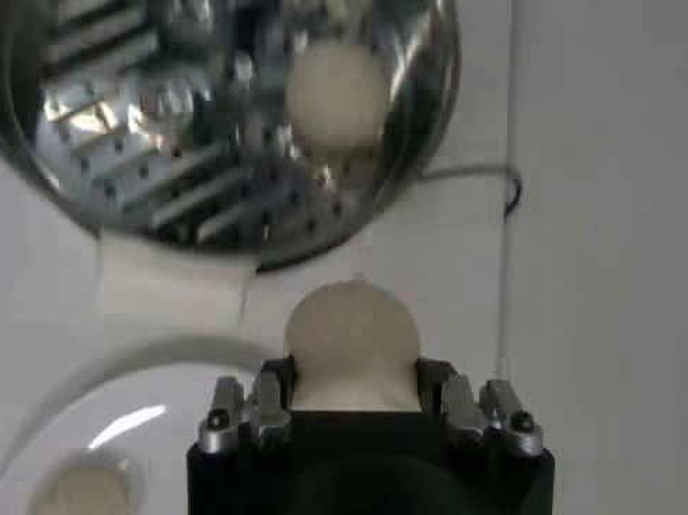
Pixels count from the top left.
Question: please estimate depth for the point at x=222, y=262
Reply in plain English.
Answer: 25.2cm or so.

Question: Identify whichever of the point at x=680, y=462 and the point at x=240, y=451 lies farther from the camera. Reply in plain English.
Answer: The point at x=680, y=462 is more distant.

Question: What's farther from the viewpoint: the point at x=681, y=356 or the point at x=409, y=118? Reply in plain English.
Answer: The more distant is the point at x=681, y=356.

